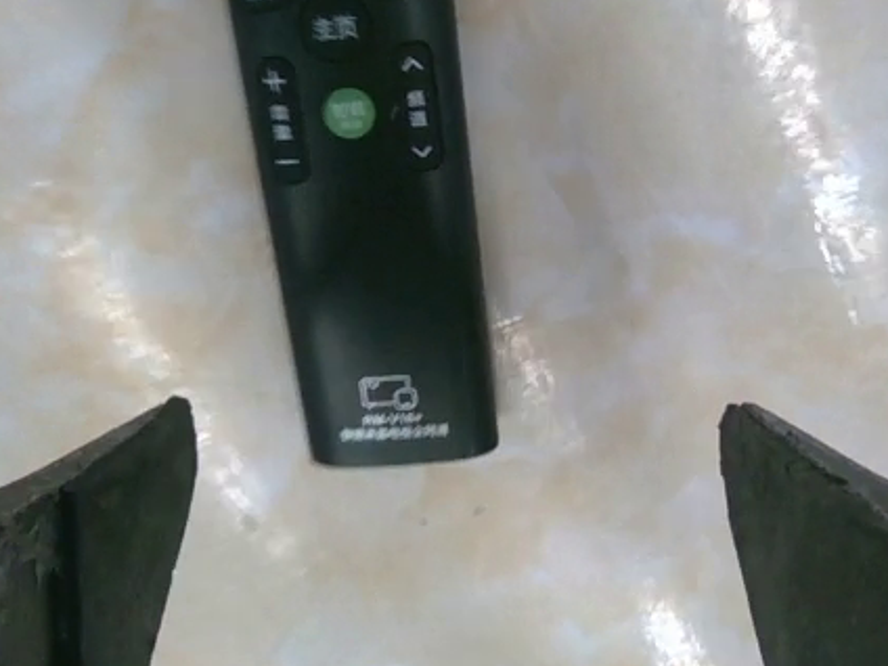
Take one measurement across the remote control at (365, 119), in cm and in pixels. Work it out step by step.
Real span ~ 3.7 cm
Opposite edges: (254, 131), (464, 109)
Span in the image = sqrt((464 - 254)**2 + (131 - 109)**2) = 211 px
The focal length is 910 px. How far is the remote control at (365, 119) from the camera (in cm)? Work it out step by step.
Depth = focal length * real span / span in the image = 910 * 3.7 / 211 = 16.0 cm
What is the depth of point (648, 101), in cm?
17.0
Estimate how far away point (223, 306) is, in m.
0.19
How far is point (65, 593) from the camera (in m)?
0.10
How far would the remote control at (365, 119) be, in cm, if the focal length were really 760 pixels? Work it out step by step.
Depth = focal length * real span / span in the image = 760 * 3.7 / 211 = 13.3 cm
